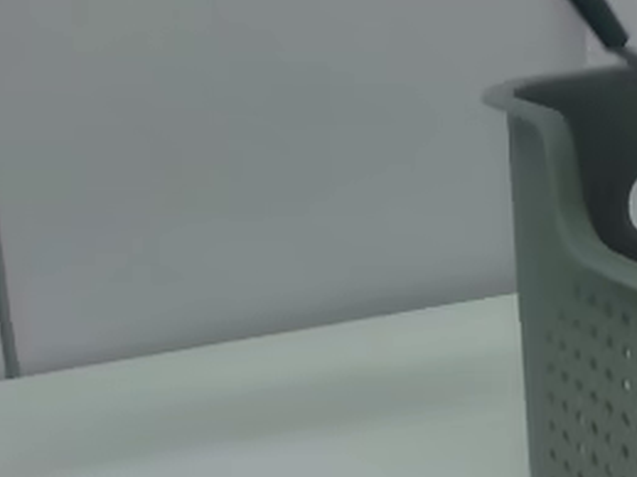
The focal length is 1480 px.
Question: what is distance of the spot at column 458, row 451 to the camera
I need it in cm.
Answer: 71.6

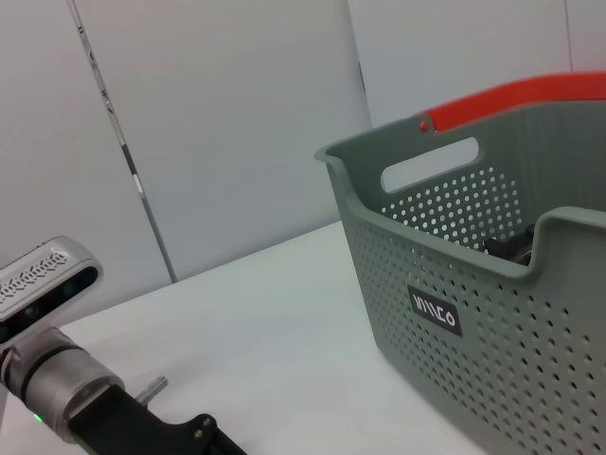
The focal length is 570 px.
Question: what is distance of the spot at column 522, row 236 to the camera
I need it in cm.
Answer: 56.3

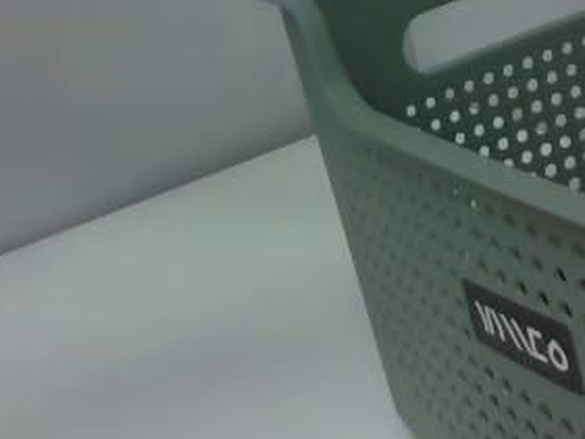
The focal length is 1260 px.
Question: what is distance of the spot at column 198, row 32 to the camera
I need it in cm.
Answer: 88.7

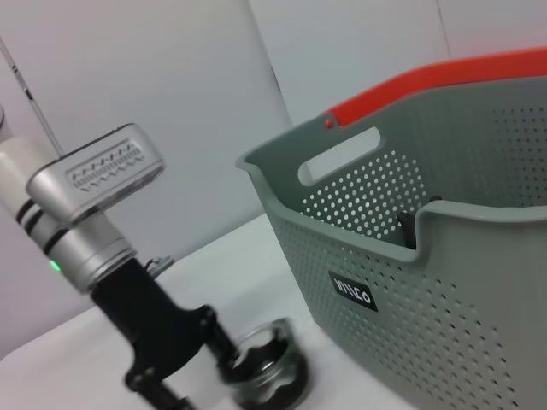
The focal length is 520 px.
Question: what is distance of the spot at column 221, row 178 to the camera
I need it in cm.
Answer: 91.1

